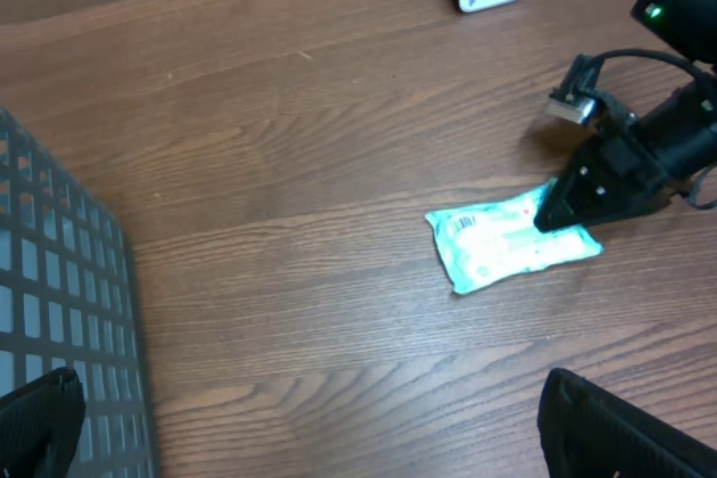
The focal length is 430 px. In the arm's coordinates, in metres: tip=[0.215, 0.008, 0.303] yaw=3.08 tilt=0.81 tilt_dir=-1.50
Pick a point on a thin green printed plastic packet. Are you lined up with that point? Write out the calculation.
Thin green printed plastic packet: at (493, 246)
Spot straight below the gripper: (350, 395)
Offset right in the picture ≈ 0.138 m
Offset up in the picture ≈ 0.132 m
Picture right, in the arm's axes = (cos(yaw), sin(yaw)) = (cos(3.08), sin(3.08)) = (-0.998, 0.062)
Picture up, in the arm's axes = (-sin(yaw), cos(yaw)) = (-0.062, -0.998)
Move = offset right × picture right + offset up × picture up = 0.138 × (-0.998, 0.062) + 0.132 × (-0.062, -0.998) = (-0.146, -0.123) m
Target = tip + move = (0.215, 0.008) + (-0.146, -0.123) = (0.069, -0.115) m
Distance to move = √((-0.146)² + (-0.123)²) = 0.191 m
Lined up (within 0.02 m)? 0.191 ≥ 0.02, so no
